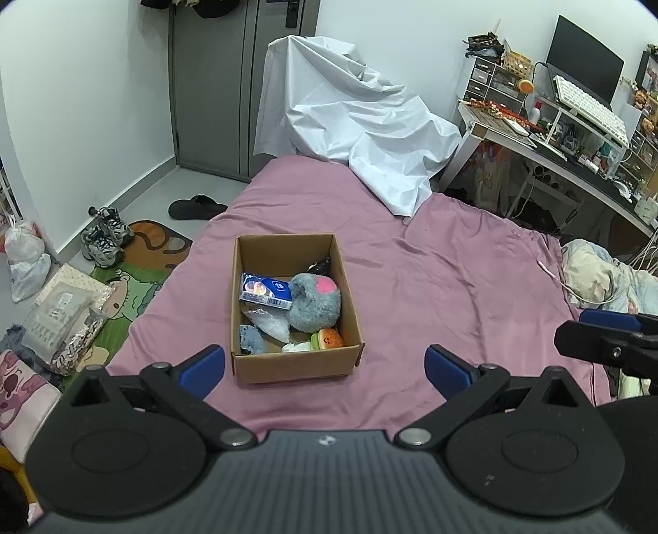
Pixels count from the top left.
So how far away from us is point x=161, y=335 in this picture?
=> 16.2 inches.
From this vantage point, how far off is point x=376, y=334?
=> 18.5 inches.
What's the as-the-crow-flies distance from point x=161, y=335 to the pink bedsheet at x=432, y=263?
=> 20.3 inches.
How far away from the viewer does the pink bedsheet at x=432, y=263 sit?
=> 23.5 inches.
Tell me the distance between point x=397, y=85 and point x=376, y=334.
=> 36.9 inches.
Farther one, point x=397, y=85 or point x=231, y=401?
=> Point x=397, y=85.
